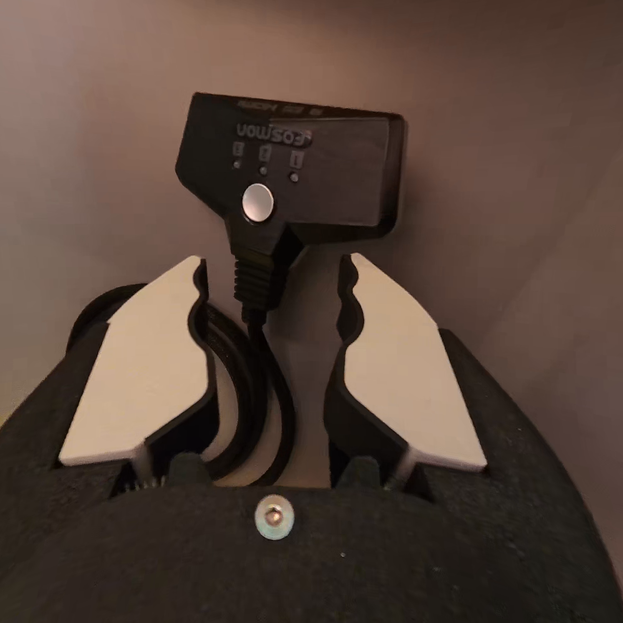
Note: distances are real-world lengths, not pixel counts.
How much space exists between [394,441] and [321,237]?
77mm

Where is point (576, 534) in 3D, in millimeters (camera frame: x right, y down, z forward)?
(40, 33, 60)

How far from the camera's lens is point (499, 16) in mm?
122

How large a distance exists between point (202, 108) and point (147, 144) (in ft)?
0.159

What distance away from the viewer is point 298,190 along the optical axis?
0.381 ft

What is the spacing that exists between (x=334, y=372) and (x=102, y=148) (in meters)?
0.169

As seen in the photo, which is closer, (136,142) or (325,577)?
(325,577)

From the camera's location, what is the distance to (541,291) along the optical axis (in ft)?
0.492

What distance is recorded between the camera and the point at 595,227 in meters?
0.140

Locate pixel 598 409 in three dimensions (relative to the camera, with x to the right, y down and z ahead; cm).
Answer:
(12.0, 4.0, 16.1)

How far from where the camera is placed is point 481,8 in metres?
0.121

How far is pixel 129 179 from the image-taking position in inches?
6.32

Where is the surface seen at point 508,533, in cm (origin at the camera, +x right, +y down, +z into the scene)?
(2.9, 3.3, 5.8)

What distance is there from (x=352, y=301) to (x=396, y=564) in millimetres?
65

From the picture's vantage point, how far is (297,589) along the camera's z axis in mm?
46

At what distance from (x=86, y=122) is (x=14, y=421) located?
162 mm

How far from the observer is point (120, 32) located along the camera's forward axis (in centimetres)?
13.9

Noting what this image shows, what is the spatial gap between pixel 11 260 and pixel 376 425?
0.236 metres

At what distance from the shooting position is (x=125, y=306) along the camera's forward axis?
0.302 feet
